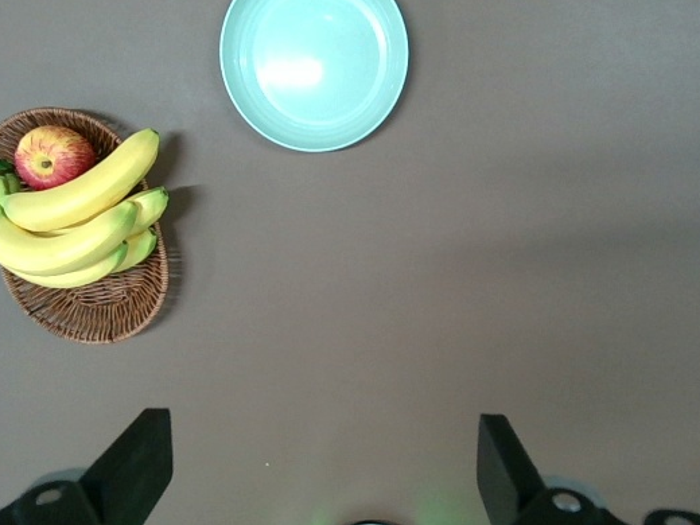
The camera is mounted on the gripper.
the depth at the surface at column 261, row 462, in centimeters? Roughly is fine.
71
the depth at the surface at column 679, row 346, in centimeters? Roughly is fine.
62
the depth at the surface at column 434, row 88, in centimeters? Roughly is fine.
56
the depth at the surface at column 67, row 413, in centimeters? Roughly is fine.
71
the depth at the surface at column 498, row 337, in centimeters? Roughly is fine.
64
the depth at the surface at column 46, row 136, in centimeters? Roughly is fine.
54
